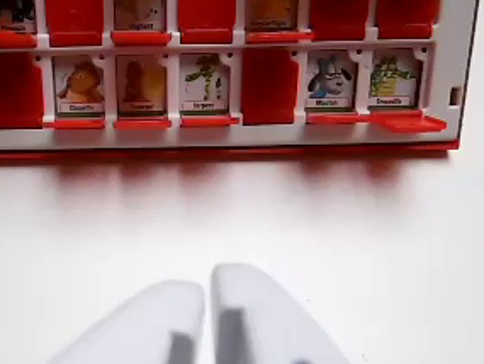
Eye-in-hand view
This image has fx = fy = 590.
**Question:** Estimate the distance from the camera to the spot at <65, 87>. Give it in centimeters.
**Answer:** 29.1 cm.

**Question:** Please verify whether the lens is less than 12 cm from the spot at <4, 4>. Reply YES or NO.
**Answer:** NO.

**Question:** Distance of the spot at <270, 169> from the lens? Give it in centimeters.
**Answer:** 30.9 cm.

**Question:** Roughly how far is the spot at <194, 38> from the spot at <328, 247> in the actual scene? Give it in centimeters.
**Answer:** 11.9 cm.

